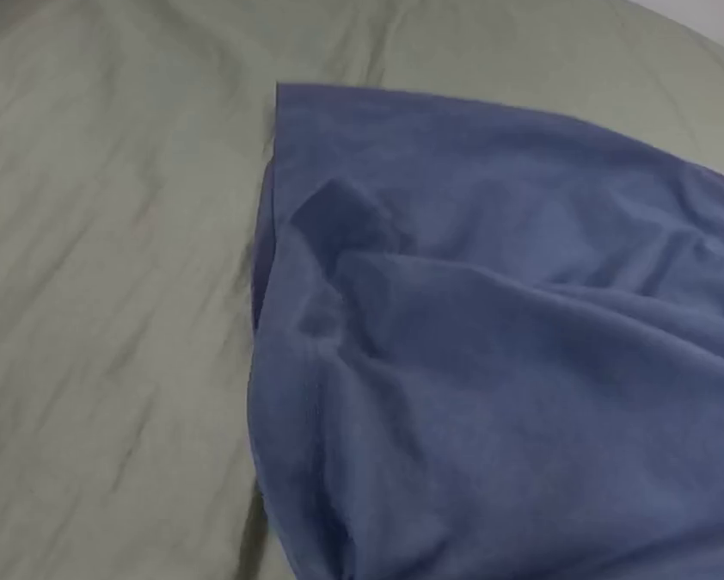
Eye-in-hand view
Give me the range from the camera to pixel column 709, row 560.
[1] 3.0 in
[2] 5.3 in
2
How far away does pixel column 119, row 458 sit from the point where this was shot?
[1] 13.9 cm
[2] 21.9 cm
1
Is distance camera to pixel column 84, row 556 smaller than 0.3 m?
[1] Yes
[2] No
1
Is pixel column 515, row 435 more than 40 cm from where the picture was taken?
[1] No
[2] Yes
1
